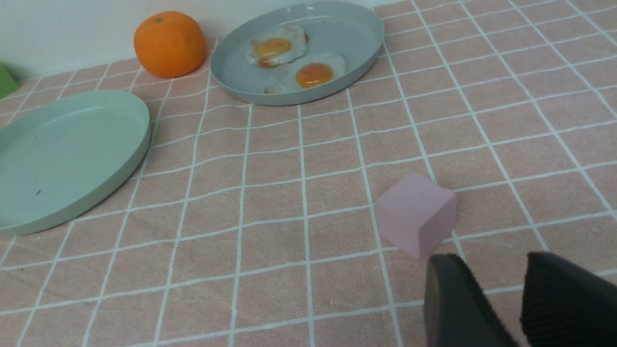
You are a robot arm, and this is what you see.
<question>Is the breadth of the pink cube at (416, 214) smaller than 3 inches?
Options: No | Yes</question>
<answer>Yes</answer>
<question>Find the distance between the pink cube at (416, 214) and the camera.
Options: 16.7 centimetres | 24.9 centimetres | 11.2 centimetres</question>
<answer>24.9 centimetres</answer>
